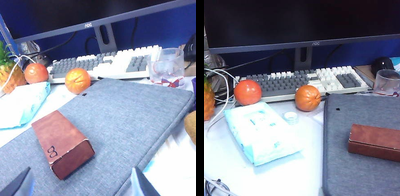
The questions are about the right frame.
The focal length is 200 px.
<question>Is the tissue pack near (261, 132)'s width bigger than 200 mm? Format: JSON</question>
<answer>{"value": false}</answer>
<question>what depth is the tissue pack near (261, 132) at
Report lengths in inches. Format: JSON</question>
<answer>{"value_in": 18.1}</answer>
